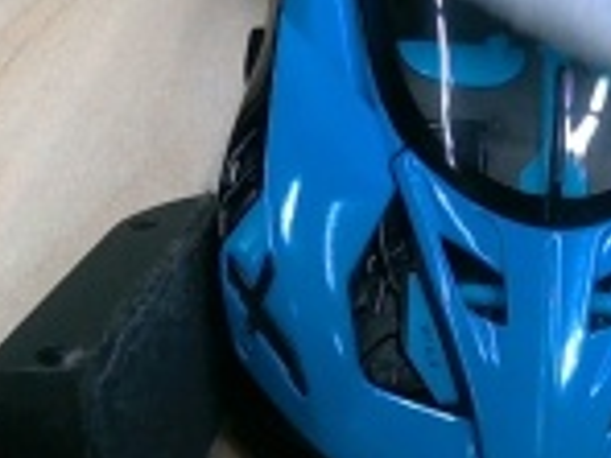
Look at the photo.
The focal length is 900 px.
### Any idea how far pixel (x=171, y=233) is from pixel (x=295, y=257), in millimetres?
13mm

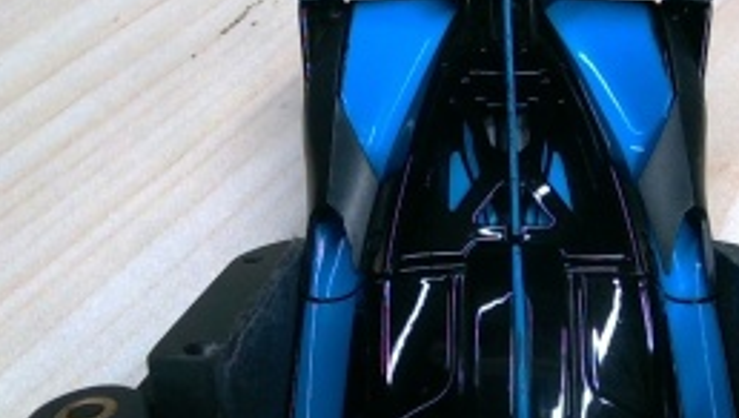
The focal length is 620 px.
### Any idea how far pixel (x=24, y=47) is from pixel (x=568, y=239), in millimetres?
136mm

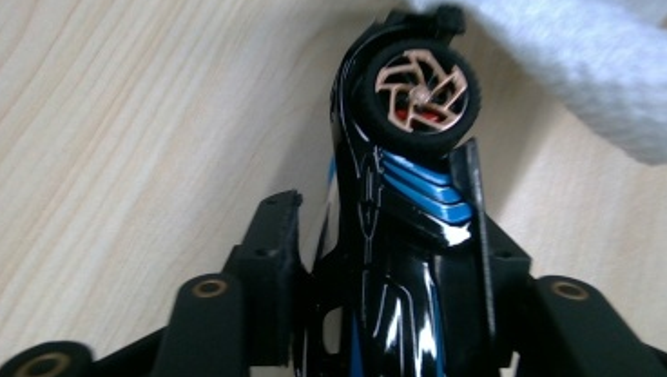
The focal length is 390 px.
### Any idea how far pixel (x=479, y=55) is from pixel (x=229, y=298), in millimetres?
127mm

